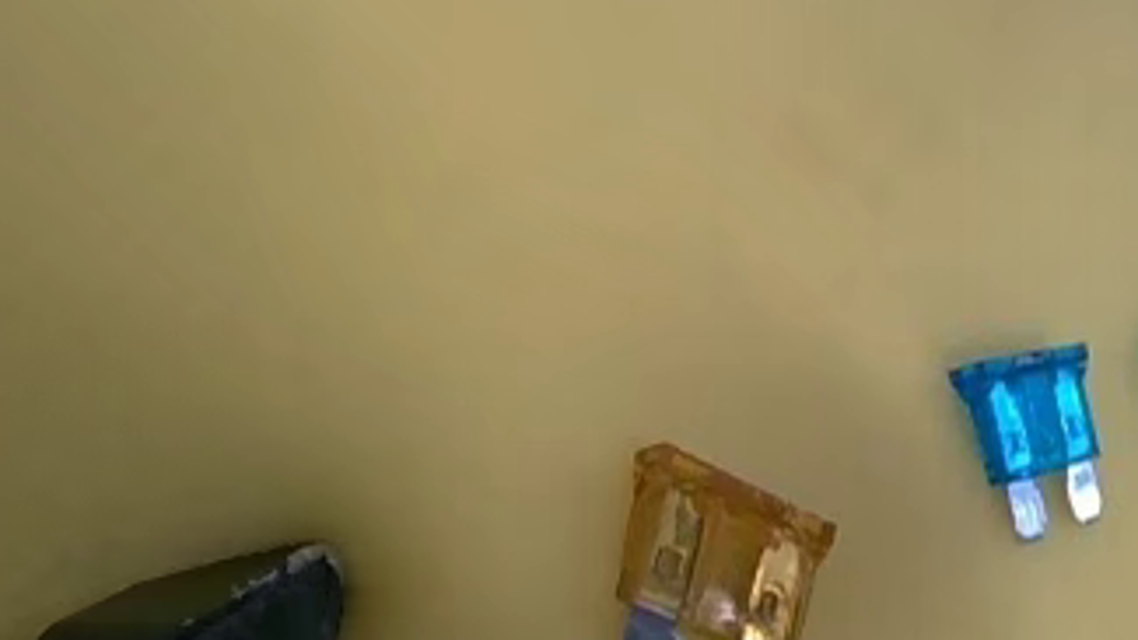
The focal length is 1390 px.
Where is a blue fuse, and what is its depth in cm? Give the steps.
Position in the image: (1034, 428)
Edges: (1018, 358), (1046, 531)
Span in pixels = √((1046 - 1018)² + (531 - 358)²) = 175 px
True span ≈ 1.7 cm
Distance from the camera = focal length × true span / span in pixels = 1390 × 1.7 / 175 = 13.5 cm
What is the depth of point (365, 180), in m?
0.10
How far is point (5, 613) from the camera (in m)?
0.08
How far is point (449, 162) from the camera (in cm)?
10.6
